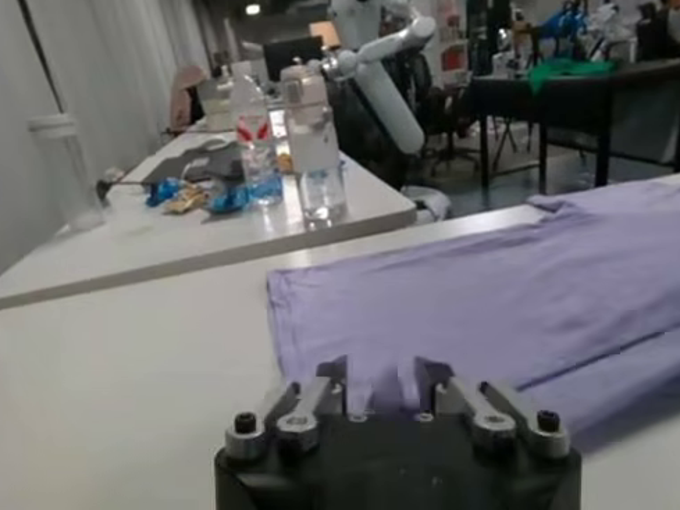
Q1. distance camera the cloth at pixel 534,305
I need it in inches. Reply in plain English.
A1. 13.9 in, roughly.

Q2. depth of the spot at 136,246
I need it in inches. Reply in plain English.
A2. It's 26.9 in away.

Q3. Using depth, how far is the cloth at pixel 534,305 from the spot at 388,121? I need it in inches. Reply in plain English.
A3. They're about 72.1 in apart.

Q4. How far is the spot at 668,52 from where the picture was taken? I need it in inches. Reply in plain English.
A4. 136.7 in.

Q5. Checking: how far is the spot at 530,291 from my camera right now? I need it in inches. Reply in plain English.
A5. Approximately 14.6 in.

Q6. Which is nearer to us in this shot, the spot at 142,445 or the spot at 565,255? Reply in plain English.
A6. I'd say the spot at 142,445.

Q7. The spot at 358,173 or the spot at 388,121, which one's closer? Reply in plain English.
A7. the spot at 358,173

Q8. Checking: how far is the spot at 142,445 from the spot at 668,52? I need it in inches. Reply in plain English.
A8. The distance is about 177.9 in.

